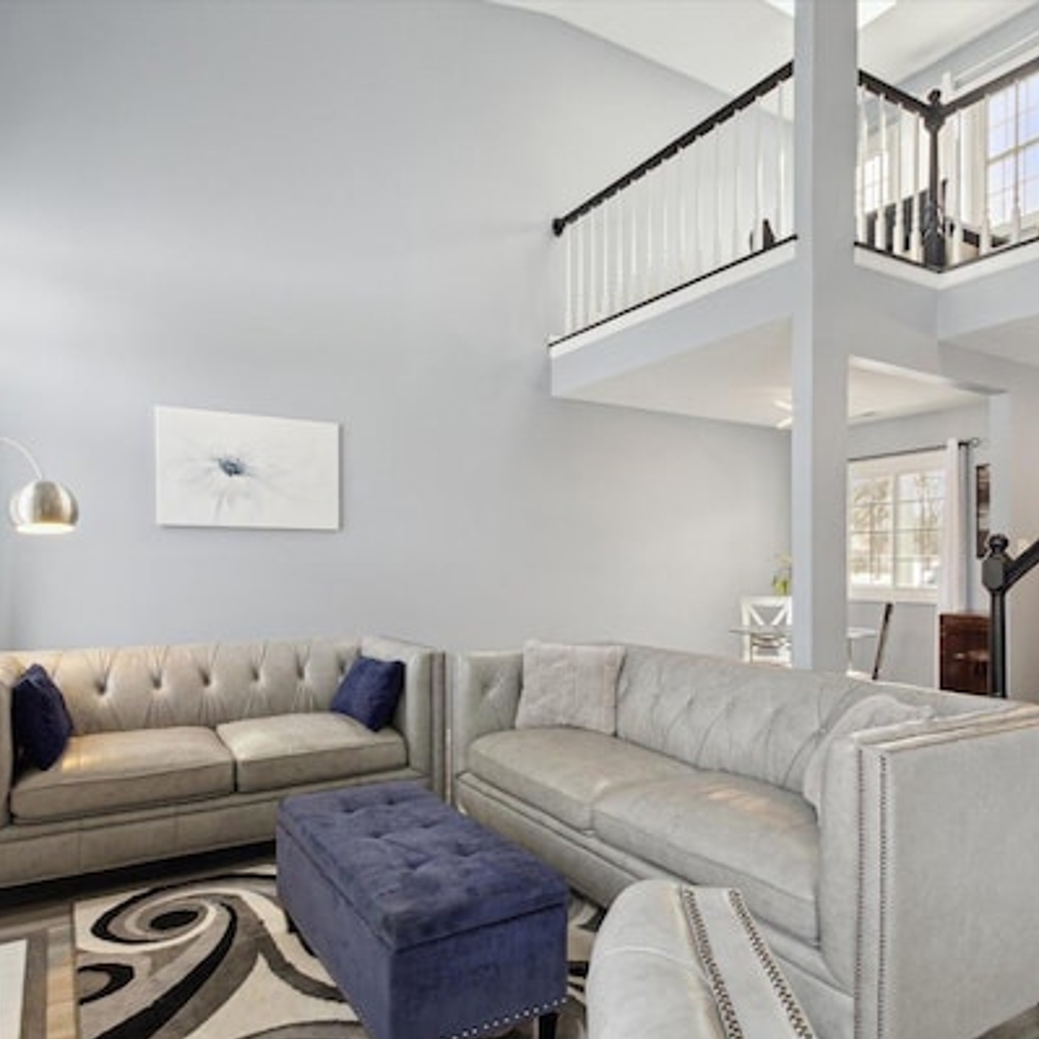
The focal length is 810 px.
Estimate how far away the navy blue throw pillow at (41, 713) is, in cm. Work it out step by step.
Edge pixels: (32, 664), (47, 770)
True size ≈ 39.7 cm
Apparent size = √((47 - 32)² + (770 - 664)²) = 107 px
Depth = focal length × true size / apparent size = 810 × 39.7 / 107 = 300.5 cm
